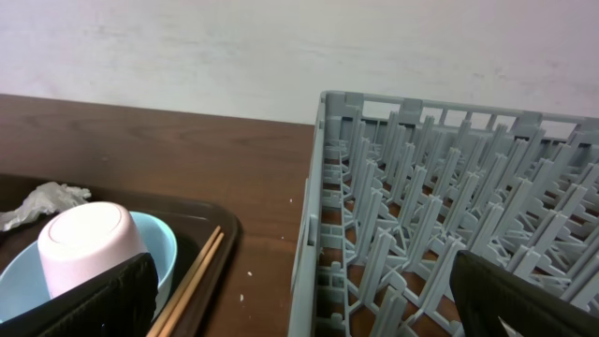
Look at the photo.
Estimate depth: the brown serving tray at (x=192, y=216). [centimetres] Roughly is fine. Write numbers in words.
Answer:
Thirty-six centimetres
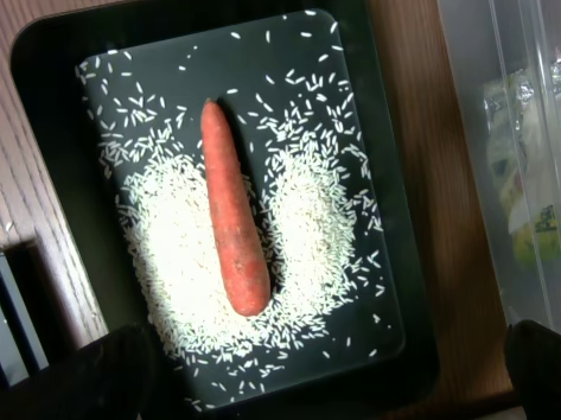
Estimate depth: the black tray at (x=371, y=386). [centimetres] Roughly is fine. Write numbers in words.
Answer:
Twenty-eight centimetres
